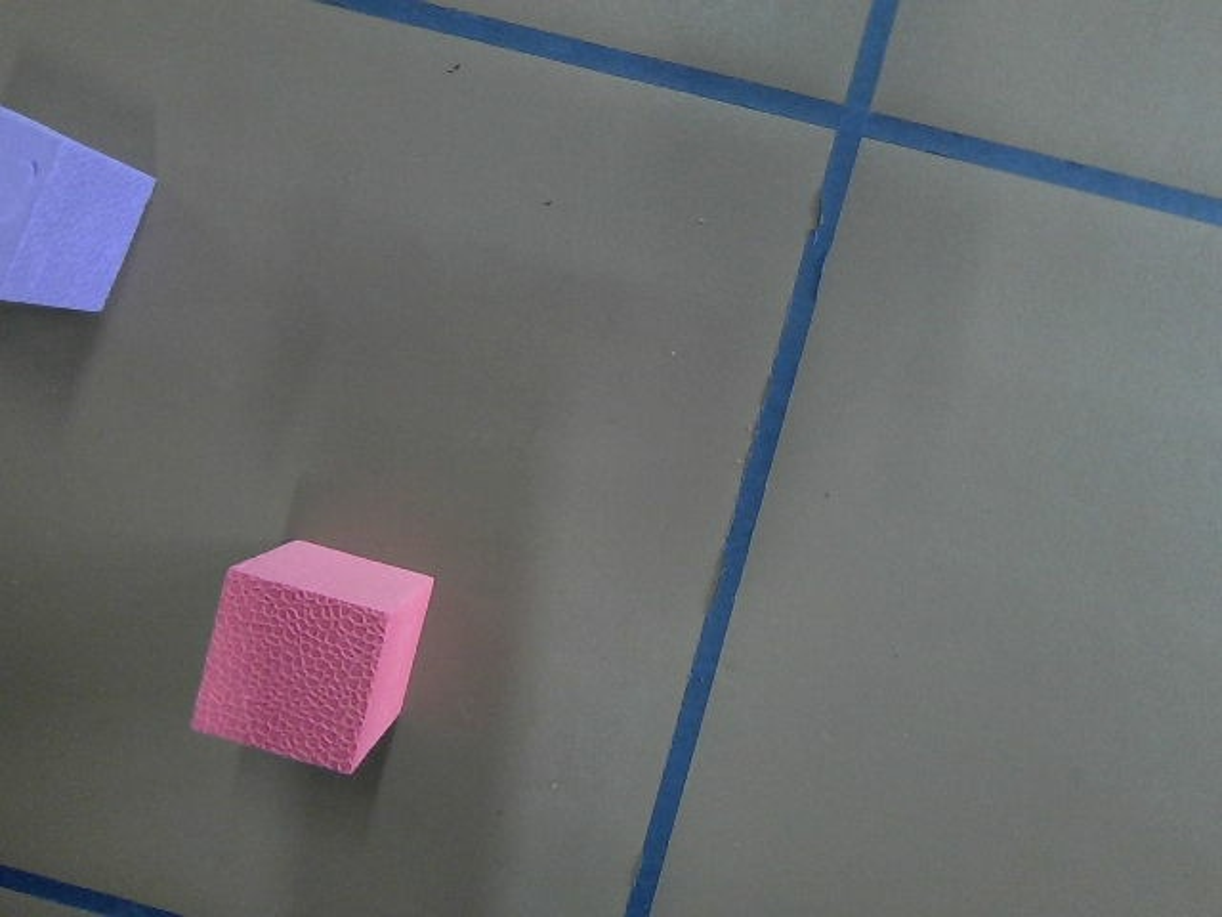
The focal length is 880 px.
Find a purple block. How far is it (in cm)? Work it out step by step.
Pixel: (73, 201)
Edges: (15, 300), (78, 144)
Size in pixels = sqrt((78 - 15)^2 + (300 - 144)^2) = 168 px
Actual size: about 6.0 cm
Depth = focal length * actual size / size in pixels = 880 * 6.0 / 168 = 31.4 cm
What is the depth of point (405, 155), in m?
0.357
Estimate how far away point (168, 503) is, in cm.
36.9
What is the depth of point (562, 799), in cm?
37.3
